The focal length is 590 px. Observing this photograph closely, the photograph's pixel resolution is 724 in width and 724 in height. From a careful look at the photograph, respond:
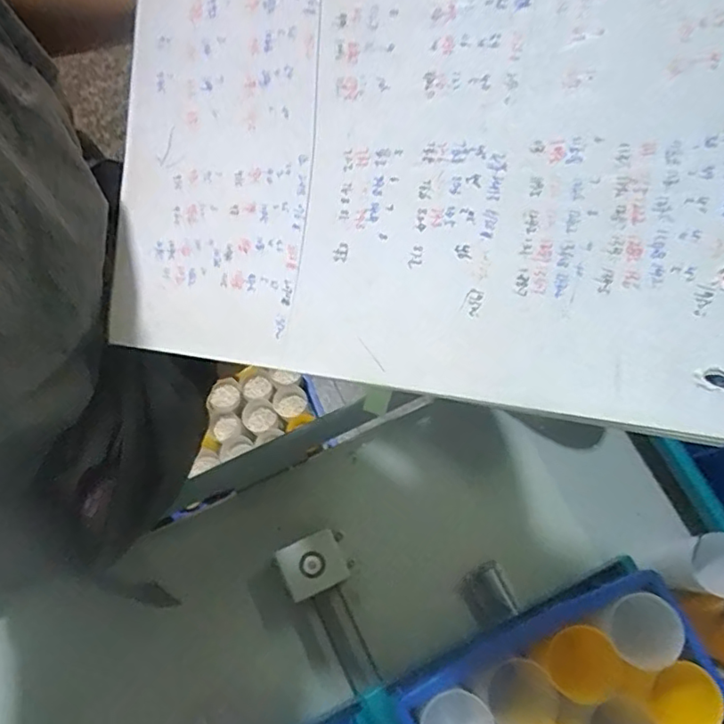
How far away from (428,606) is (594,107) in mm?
579

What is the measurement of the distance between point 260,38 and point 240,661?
2.008 feet

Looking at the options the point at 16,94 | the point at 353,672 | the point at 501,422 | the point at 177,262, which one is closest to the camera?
the point at 16,94

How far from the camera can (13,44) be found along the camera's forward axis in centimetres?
23.1

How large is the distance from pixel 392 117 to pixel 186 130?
0.10 m

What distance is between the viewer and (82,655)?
631 mm

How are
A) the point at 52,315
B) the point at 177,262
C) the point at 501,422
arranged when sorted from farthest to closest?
1. the point at 501,422
2. the point at 177,262
3. the point at 52,315

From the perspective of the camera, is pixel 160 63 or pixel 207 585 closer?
pixel 160 63

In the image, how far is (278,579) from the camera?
671 millimetres

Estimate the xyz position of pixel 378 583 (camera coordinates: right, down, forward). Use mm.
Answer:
(19, 265, 687)

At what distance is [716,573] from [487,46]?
1.948ft

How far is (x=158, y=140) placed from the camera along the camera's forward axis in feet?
0.98

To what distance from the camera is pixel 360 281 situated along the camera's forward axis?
271 mm

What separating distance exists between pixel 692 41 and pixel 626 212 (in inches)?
2.41

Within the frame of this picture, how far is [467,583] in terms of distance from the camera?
67.1cm

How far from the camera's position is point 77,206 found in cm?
26.3

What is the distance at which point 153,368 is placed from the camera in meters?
0.42

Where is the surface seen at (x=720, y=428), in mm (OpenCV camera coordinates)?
(132, 25, 222)

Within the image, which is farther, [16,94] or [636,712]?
[636,712]

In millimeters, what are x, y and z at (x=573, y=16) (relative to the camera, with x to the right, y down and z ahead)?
(79, -130, 237)

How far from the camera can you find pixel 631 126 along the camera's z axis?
0.23m

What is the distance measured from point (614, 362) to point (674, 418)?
0.03m
